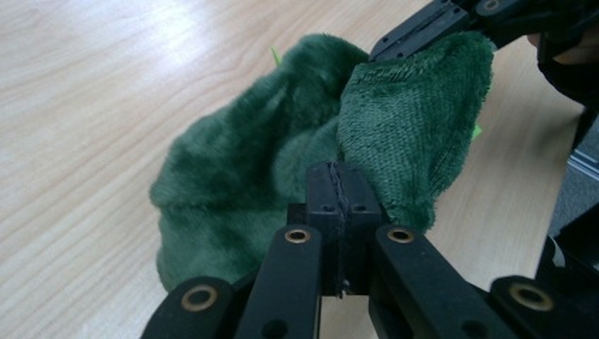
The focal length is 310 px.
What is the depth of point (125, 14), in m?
0.26
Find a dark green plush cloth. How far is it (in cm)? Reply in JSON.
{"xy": [382, 116], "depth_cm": 10.2}
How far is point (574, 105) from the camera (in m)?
0.27
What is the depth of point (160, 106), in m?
0.22
